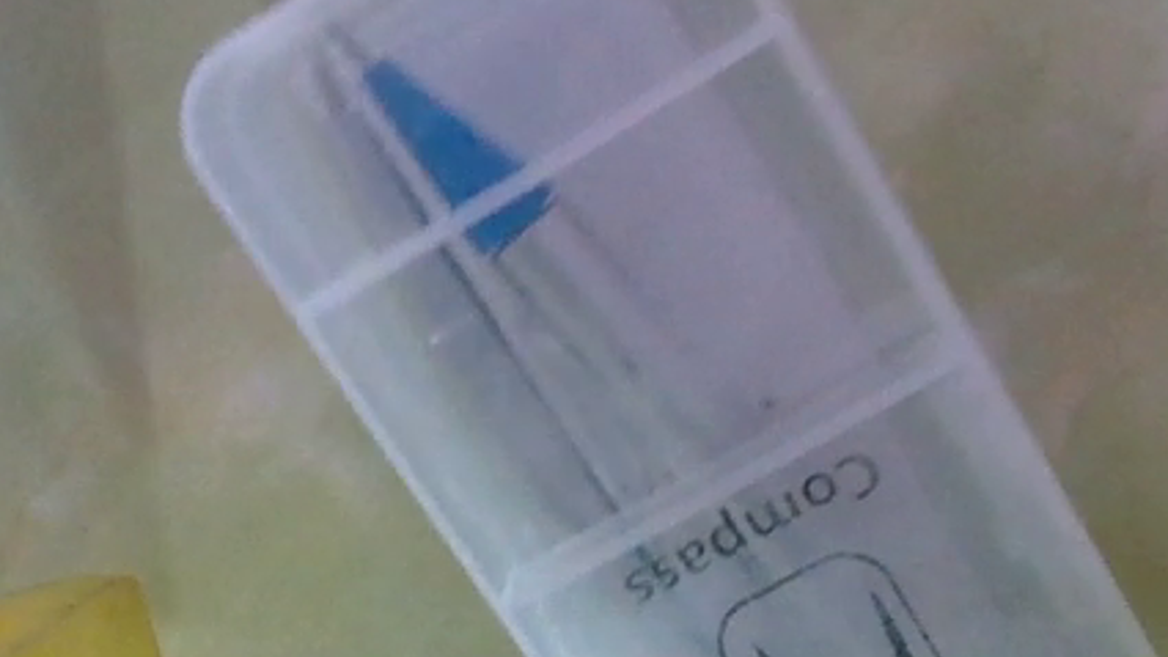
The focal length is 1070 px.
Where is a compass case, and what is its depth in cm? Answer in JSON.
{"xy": [649, 361], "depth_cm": 9.4}
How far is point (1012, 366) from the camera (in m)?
0.093
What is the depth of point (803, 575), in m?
0.096
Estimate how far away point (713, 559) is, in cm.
9.6
